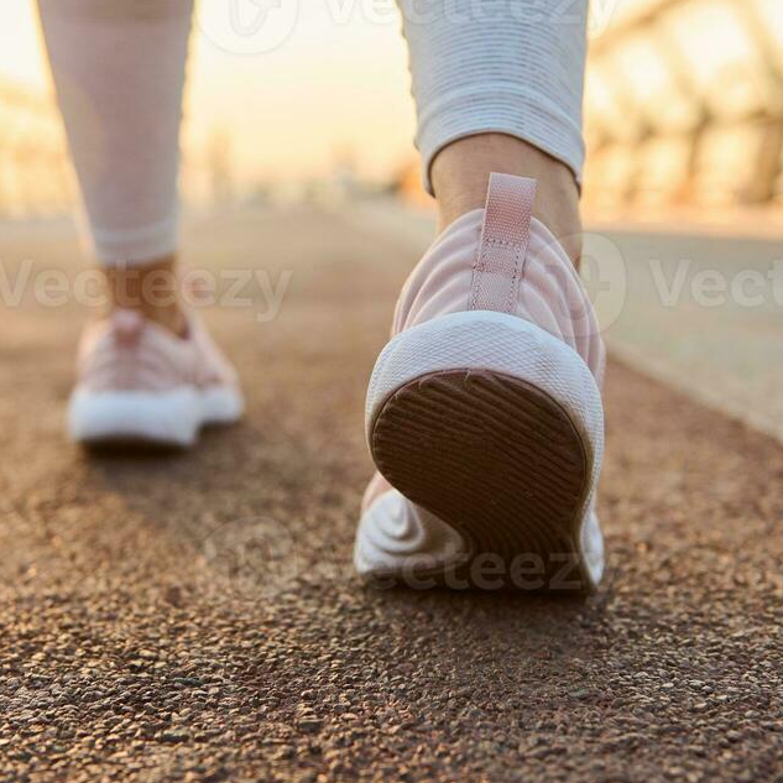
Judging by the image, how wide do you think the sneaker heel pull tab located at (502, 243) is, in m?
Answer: roughly 0.02 m
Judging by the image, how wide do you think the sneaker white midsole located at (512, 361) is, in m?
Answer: roughly 0.10 m
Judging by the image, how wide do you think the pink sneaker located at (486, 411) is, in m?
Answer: roughly 0.08 m
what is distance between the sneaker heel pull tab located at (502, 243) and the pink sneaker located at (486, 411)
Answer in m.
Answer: roughly 0.06 m
